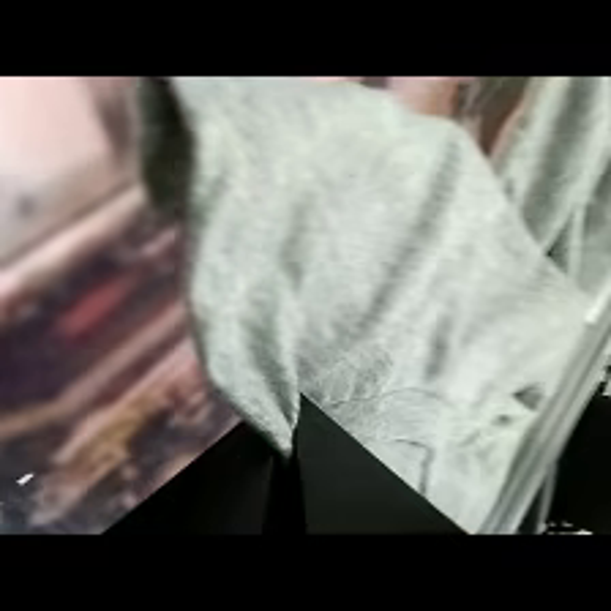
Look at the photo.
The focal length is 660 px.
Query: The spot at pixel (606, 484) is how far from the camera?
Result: It's 59.4cm away.
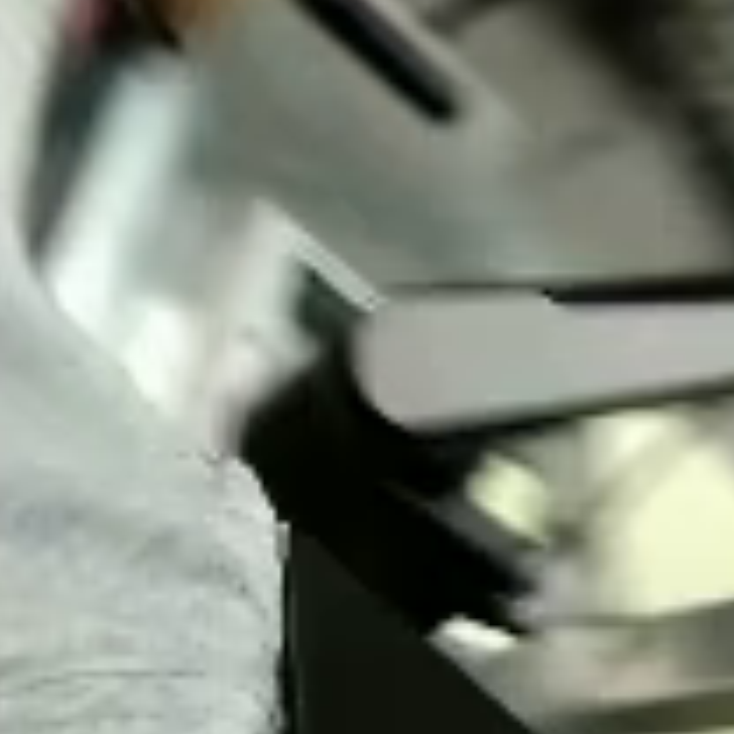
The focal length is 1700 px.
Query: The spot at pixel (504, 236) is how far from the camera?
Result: It's 112.6cm away.
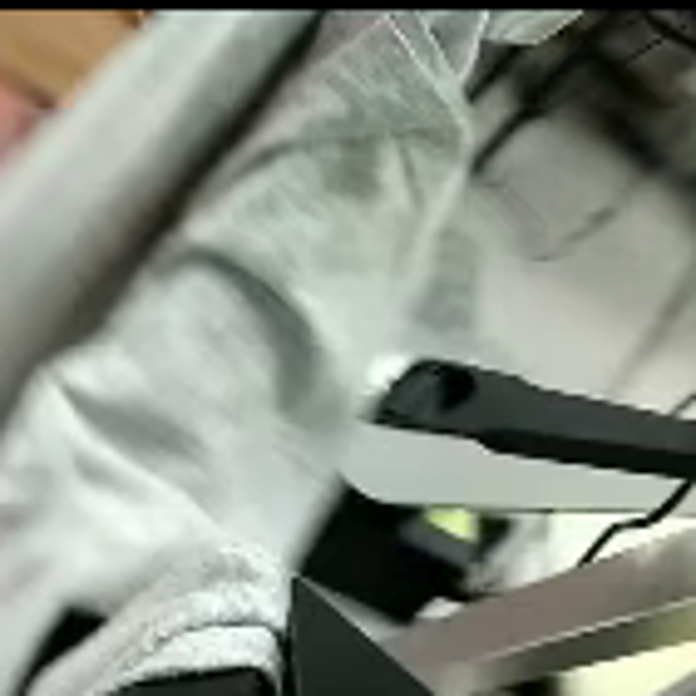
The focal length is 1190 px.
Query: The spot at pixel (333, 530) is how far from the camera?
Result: It's 73.7cm away.
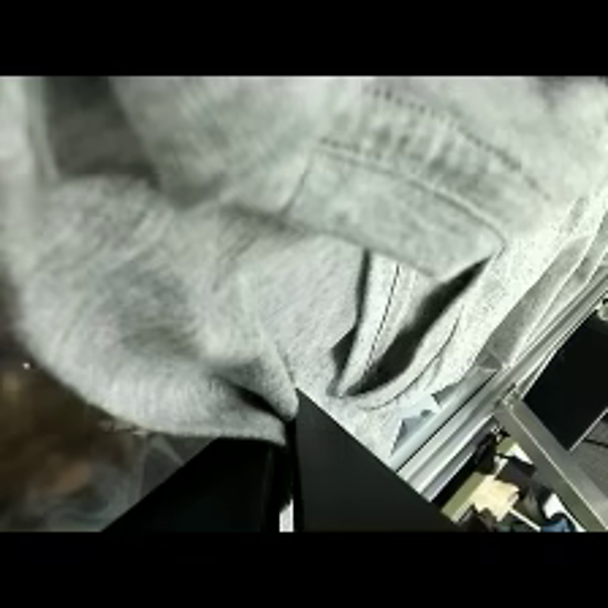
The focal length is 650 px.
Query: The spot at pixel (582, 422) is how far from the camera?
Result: It's 68.1cm away.
